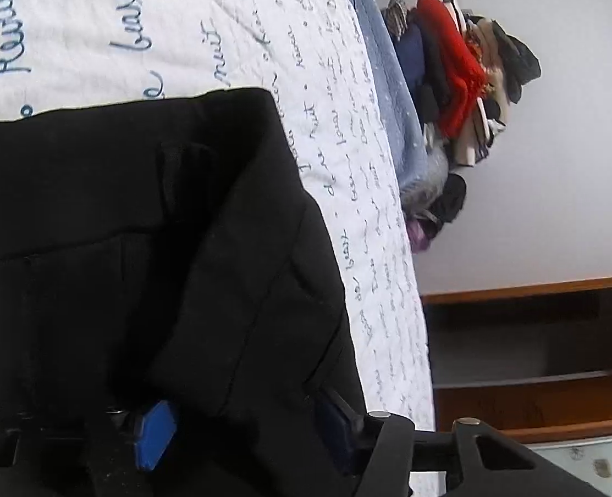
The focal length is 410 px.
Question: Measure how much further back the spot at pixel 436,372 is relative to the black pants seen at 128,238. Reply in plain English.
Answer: It's 337.4 cm deeper.

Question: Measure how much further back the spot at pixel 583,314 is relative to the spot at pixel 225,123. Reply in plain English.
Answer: It's 296.8 cm deeper.

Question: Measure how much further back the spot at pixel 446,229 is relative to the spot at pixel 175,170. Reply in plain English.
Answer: It's 228.4 cm deeper.

